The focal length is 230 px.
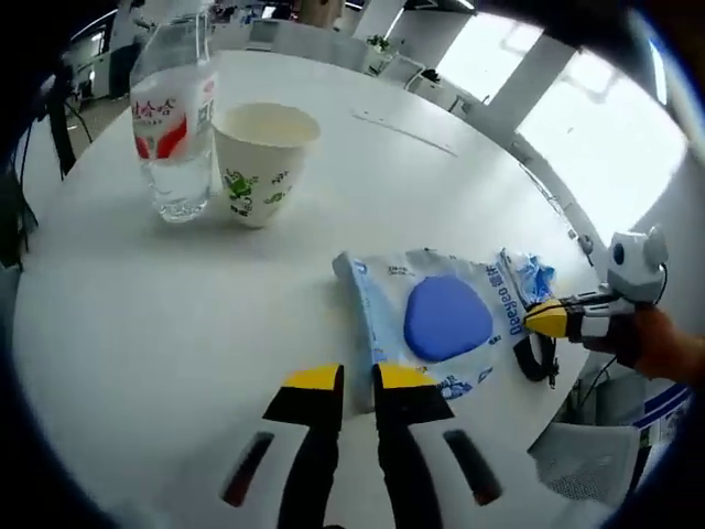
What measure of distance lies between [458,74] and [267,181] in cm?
443.2

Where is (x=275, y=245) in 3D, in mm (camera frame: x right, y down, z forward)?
(-65, -14, 171)

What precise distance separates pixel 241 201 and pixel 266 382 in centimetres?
12.0

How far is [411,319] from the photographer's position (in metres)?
0.168

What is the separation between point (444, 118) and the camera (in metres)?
0.751

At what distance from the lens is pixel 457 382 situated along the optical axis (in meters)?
0.160

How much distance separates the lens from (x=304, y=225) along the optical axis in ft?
0.630

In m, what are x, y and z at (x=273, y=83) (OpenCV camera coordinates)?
(-0.184, -0.385, 0.361)

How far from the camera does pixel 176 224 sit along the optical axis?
0.141m

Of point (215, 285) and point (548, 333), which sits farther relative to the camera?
point (548, 333)

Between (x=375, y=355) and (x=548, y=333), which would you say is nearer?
(x=375, y=355)

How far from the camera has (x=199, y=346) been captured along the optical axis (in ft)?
0.362

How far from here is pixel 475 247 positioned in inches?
11.31

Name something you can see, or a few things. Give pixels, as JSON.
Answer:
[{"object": "bottle", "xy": [173, 115]}]

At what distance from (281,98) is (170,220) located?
1.042ft

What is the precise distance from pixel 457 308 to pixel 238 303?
17.7 centimetres

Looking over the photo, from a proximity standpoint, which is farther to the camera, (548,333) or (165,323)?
(548,333)

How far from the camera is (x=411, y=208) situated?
26.9cm
